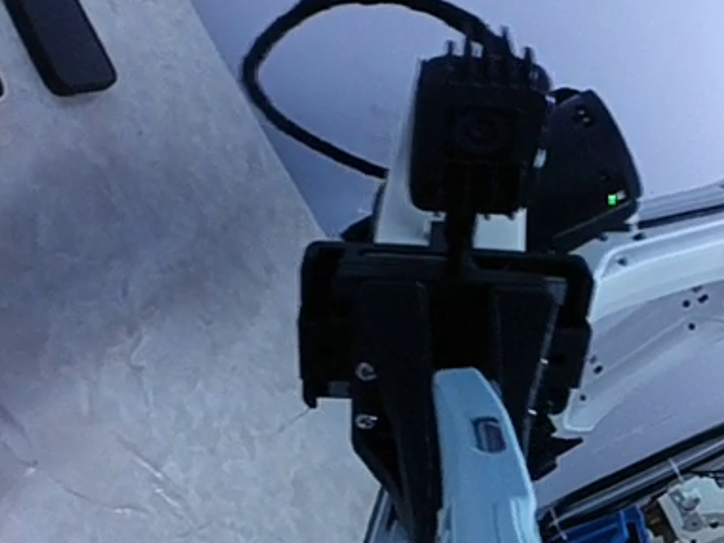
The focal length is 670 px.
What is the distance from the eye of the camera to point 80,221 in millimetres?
376

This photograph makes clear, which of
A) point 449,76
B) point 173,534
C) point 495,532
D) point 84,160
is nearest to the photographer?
point 495,532

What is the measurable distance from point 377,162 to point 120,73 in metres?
0.353

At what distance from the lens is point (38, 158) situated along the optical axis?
365mm

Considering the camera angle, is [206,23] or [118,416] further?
[206,23]

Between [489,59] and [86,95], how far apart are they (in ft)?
1.169

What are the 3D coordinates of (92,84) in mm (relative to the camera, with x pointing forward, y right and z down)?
(429, -189, -127)

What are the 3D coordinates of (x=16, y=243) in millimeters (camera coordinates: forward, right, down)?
(320, -181, -14)

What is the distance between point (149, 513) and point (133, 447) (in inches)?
1.41

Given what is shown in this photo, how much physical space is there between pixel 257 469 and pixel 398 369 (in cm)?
25.4

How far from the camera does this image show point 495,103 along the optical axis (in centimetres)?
17.0

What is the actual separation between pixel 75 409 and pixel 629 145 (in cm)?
63.4

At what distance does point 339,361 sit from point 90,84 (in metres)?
0.317

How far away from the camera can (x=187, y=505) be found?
0.339 metres

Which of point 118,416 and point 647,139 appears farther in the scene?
point 647,139

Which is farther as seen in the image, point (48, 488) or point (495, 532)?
point (48, 488)

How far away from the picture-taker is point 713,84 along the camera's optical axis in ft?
2.186

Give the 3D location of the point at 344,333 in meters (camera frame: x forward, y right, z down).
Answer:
(0.215, -0.006, 0.020)

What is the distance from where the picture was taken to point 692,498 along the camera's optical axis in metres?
1.187

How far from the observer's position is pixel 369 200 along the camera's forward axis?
793 mm

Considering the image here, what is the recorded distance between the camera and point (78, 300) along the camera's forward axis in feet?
1.133

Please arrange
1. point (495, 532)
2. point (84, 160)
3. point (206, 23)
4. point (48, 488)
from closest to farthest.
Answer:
1. point (495, 532)
2. point (48, 488)
3. point (84, 160)
4. point (206, 23)

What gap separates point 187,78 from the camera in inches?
23.63
